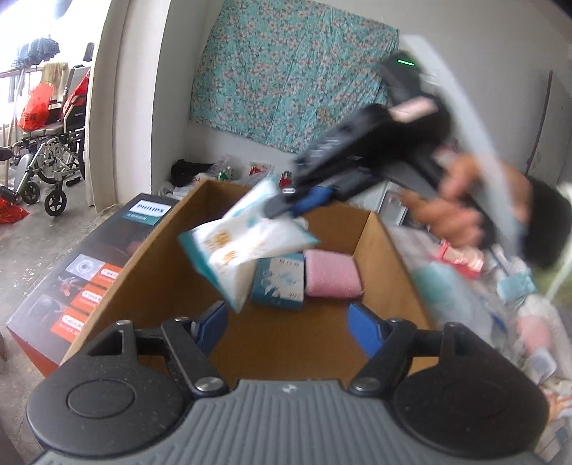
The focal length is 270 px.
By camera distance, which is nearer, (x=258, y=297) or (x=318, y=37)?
(x=258, y=297)

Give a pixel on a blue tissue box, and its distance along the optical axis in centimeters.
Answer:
(277, 283), 36.4 centimeters

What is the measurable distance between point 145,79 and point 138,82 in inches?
2.07

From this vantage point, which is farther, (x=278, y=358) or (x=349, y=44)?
(x=349, y=44)

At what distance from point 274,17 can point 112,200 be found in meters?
1.70

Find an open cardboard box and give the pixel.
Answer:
(386, 250)

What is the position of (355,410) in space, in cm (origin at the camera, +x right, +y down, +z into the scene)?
(1.5, 3.8, 5.0)

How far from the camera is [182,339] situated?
0.08 metres

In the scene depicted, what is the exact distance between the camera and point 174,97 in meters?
1.53

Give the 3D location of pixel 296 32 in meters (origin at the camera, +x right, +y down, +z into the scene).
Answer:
(0.063, -1.439, 1.403)

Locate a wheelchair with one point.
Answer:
[53, 161]

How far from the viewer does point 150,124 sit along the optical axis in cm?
140.0

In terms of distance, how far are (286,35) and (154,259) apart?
186.2cm

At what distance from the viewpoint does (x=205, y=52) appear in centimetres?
148.7

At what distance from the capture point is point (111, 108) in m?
1.32

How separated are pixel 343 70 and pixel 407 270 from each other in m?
1.74

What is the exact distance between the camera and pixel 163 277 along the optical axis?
27.1cm

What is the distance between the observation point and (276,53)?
1480 millimetres

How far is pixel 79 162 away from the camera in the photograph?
1.44 meters

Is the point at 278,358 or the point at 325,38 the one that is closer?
the point at 278,358
